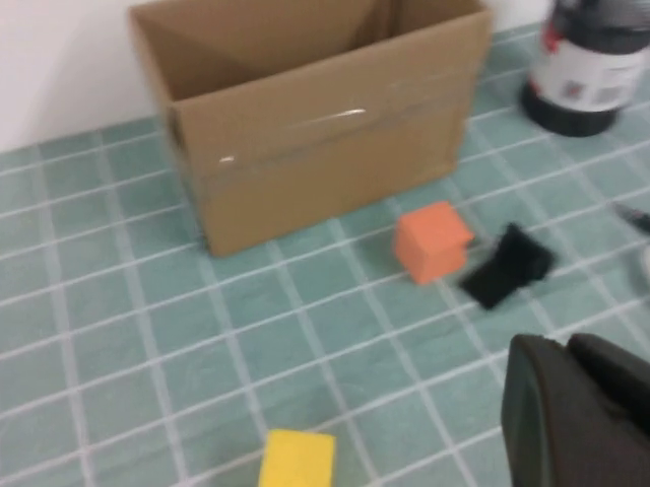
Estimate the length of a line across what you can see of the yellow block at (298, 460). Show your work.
Physical size ≈ 3.7 cm
Edge pixels: (262, 457), (333, 464)
Apparent size = sqrt((333 - 262)^2 + (464 - 457)^2) = 71 px
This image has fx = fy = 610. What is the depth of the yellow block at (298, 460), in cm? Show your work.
Distance from the camera = focal length * physical size / apparent size = 610 * 3.7 / 71 = 31.8 cm
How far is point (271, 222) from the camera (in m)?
0.43
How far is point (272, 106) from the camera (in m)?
0.34
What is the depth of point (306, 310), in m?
0.41
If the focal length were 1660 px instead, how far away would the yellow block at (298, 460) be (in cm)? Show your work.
Distance from the camera = focal length * physical size / apparent size = 1660 * 3.7 / 71 = 86.5 cm
